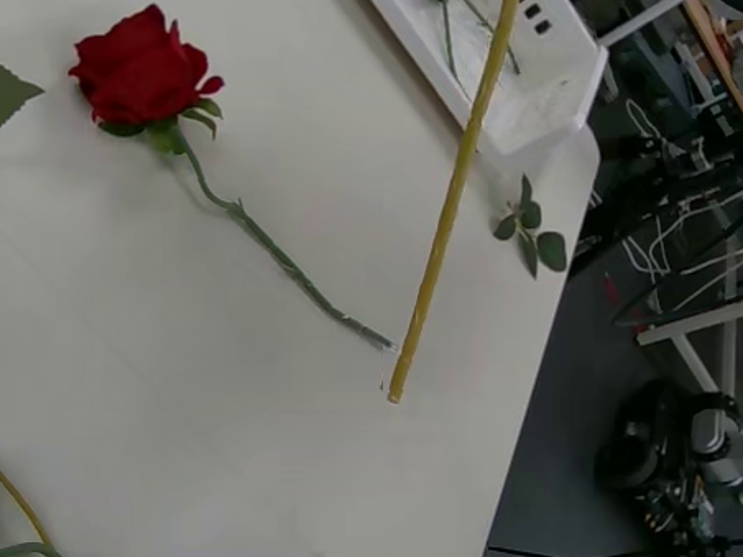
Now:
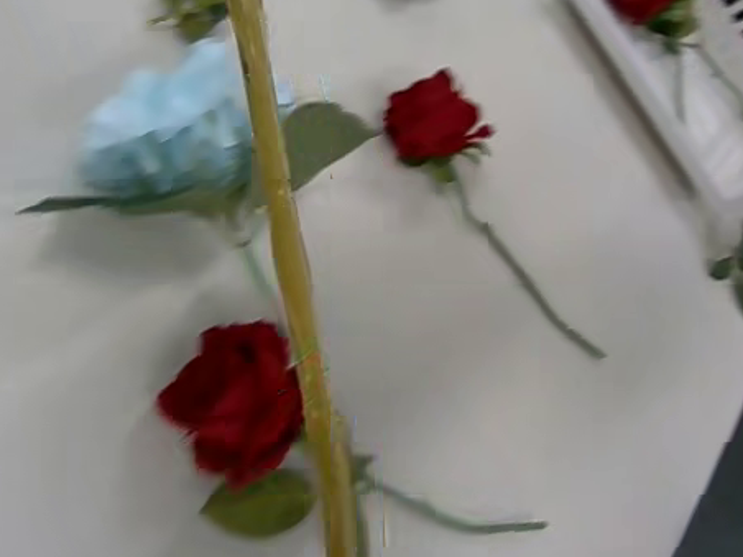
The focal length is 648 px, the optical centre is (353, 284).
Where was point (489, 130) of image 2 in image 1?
[217, 83]
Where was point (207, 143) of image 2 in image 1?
out of view
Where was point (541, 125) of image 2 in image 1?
[297, 80]
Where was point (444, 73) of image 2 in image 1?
[153, 10]
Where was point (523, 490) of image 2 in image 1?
[305, 528]
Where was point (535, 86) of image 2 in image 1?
[285, 33]
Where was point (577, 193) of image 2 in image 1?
[345, 157]
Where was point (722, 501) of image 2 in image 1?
[528, 441]
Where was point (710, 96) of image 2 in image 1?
[480, 47]
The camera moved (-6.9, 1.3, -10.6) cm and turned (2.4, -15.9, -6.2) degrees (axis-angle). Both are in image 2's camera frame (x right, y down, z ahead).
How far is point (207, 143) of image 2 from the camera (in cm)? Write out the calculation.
Same point in image 1: out of view, so can't triangulate
Depth ≈ 37.6 cm
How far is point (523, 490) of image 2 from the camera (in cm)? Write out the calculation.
Same point in image 1: (305, 528)
Lens distortion: small
With the camera's turn undone = (305, 528) rotated by (-2.4, 15.9, 6.2) degrees = (458, 566)
Shift in y = 566 - 490 = 76 px
Pixels from centre = 566 - 284 = 282 px
Depth = (focal length · move down - pixels from centre · move ahead) / shift = (648 · 1.3 - 282 · (-10.6)) / 76 = (842.4 - (-2989.2)) / 76 = 3831.6 / 76 = 50.4 cm
